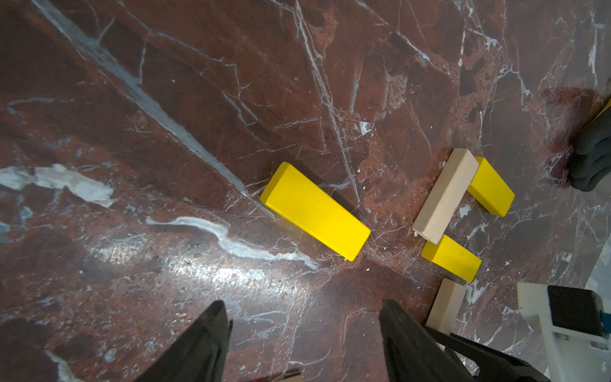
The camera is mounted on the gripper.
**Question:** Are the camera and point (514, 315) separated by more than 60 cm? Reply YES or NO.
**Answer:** NO

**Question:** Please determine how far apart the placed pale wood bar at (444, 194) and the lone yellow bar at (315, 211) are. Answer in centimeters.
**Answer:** 14.0 cm

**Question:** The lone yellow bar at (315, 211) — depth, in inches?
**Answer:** 6.0 in

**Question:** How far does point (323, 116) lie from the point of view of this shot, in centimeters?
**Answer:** 15.8 cm

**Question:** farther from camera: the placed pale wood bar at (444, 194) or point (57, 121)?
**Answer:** the placed pale wood bar at (444, 194)

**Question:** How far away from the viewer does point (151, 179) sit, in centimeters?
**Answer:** 12.3 cm

